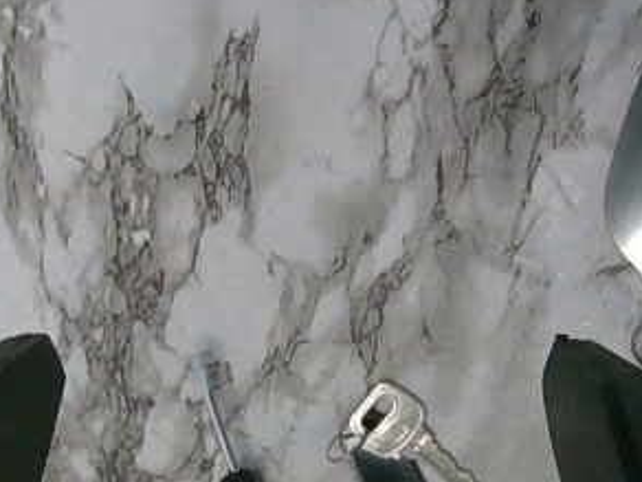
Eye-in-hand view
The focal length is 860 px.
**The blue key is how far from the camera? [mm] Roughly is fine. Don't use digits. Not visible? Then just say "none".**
none

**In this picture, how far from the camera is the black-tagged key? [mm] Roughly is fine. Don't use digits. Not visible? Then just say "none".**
Two hundred ninety-nine millimetres

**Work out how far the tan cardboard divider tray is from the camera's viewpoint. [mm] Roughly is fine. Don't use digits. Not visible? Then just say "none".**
none

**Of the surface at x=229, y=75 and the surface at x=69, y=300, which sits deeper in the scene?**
The surface at x=69, y=300

